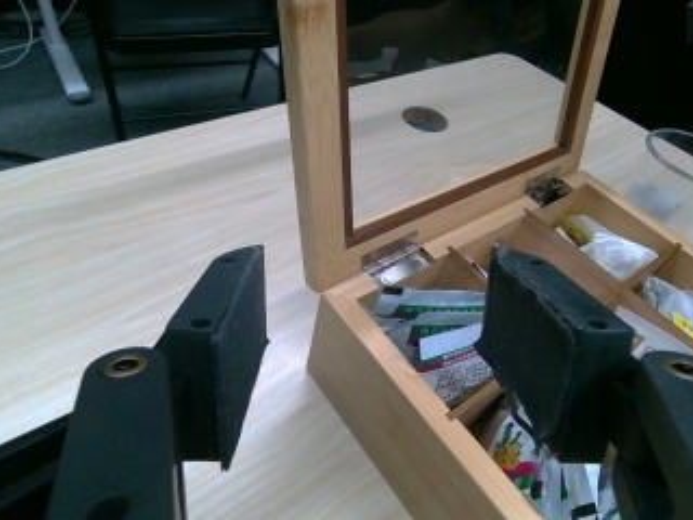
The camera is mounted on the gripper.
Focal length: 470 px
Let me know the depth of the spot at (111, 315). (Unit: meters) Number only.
0.283

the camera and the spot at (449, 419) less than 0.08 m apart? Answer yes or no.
no

